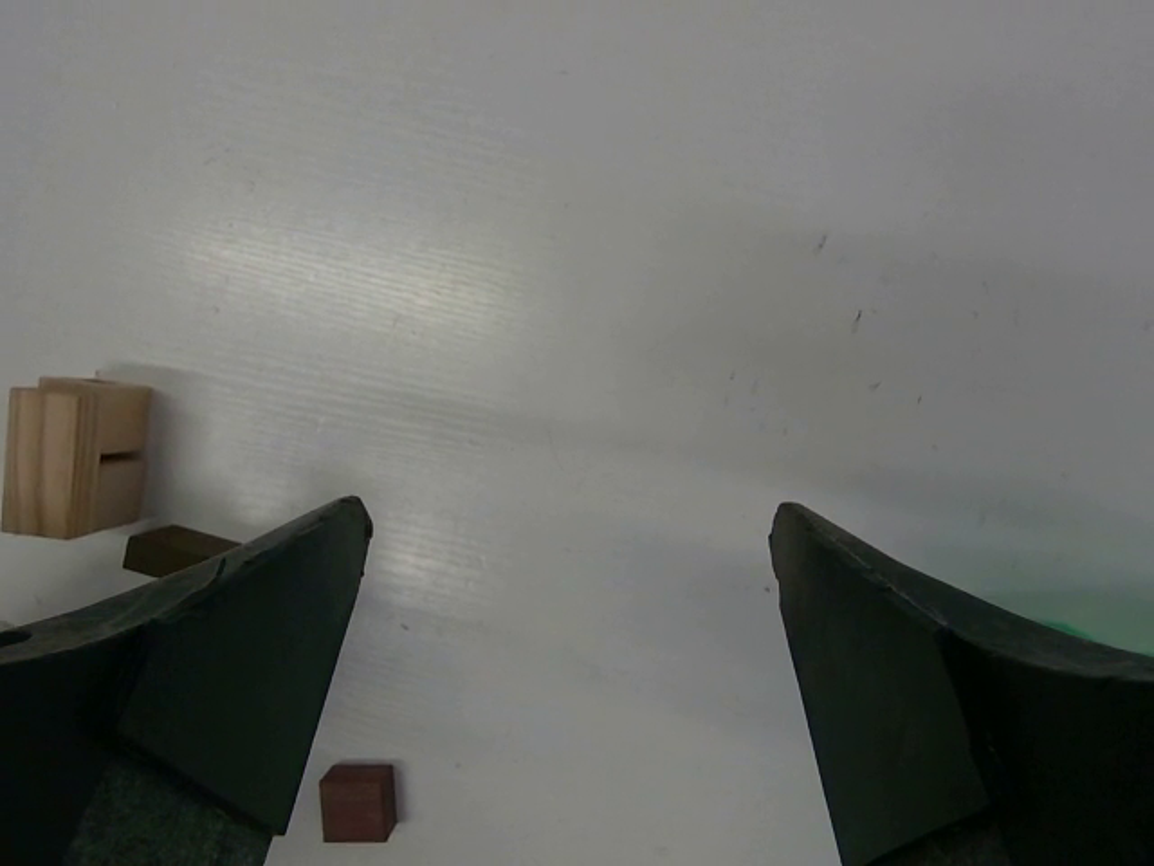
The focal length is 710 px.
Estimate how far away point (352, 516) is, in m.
0.15
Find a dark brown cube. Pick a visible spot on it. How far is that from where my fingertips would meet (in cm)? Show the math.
Where the fingertips would meet: pixel (566, 517), depth ≈ 14.9 cm
Dark brown cube: pixel (357, 798), depth ≈ 31.3 cm
Forward = object depth - fingertip depth = 31.3 - 14.9 = 16.4 cm
Right of the fingertips ≈ -9.9 cm
Down from the fingertips ≈ 14.6 cm
Distance = sqrt(forward^2 + right^2 + down^2) = sqrt(16.4^2 + (-9.9)^2 + 14.6^2) = 24.1 cm
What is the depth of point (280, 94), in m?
0.32
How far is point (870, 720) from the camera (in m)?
0.10
